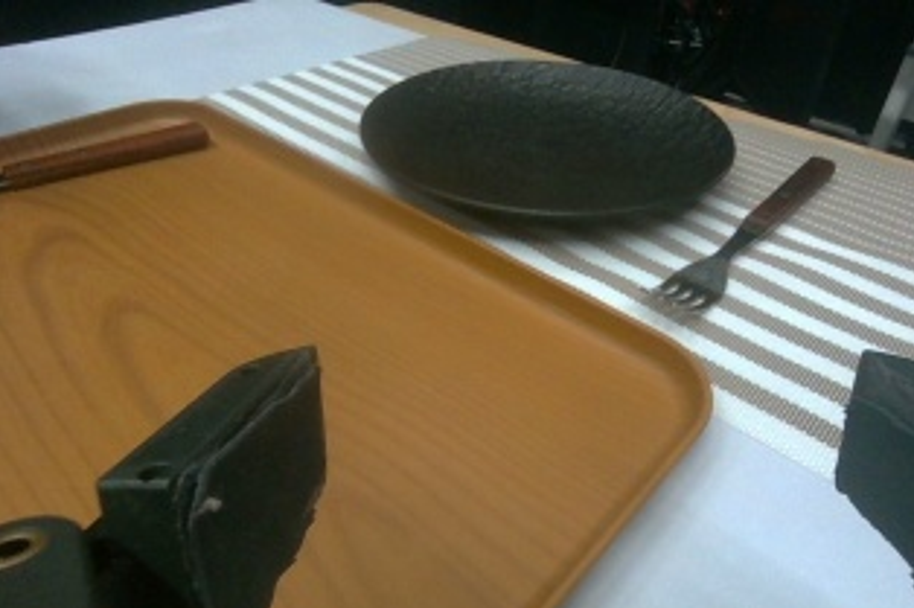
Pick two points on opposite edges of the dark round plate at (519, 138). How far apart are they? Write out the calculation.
Real span ≈ 20.3 cm
Edge pixels: (365, 139), (732, 139)
Span in pixels = 732 − 365 = 367 px
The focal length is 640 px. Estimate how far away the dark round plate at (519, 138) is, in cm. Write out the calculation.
Depth = focal length × real span ÷ span in pixels = 640 × 20.3 ÷ 367 = 35.4 cm
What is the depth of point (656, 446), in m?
0.21
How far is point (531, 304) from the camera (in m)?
0.27
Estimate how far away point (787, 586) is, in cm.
18.0
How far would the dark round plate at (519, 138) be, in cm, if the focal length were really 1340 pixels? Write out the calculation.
Depth = focal length × real span ÷ span in pixels = 1340 × 20.3 ÷ 367 = 74.1 cm
